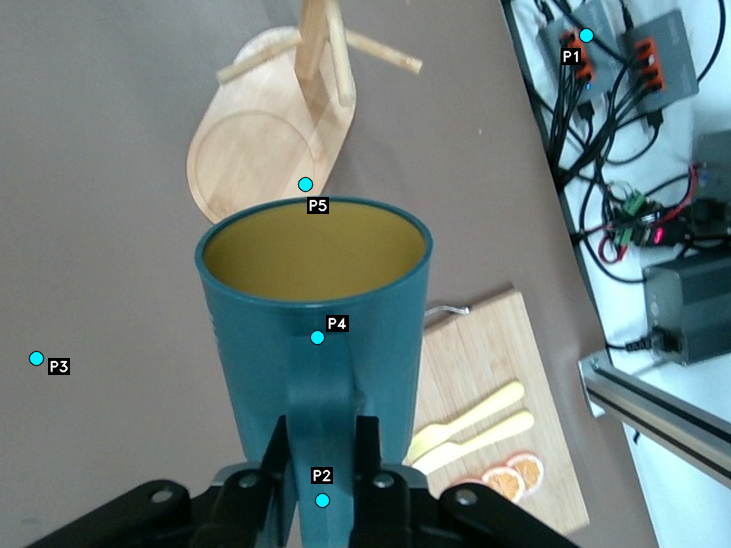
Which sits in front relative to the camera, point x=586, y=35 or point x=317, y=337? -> That's point x=317, y=337.
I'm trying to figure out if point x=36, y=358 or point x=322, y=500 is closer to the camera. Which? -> Point x=322, y=500 is nearer the lens.
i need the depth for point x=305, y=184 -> Roughly 50.6cm.
